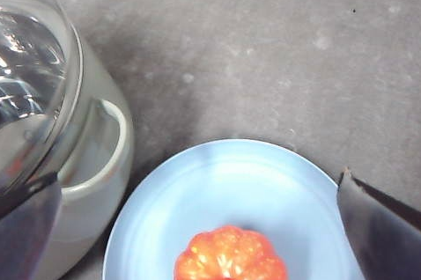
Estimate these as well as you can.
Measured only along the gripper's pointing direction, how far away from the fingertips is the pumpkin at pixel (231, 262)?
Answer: I'd say 9.2 cm.
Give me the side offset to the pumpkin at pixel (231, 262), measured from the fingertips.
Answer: From here, 2.0 cm to the right.
